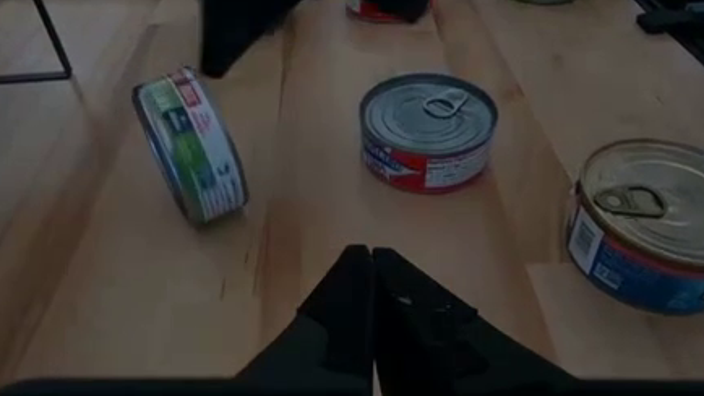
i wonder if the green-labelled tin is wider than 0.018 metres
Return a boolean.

true

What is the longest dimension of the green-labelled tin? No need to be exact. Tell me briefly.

Approximately 0.08 metres.

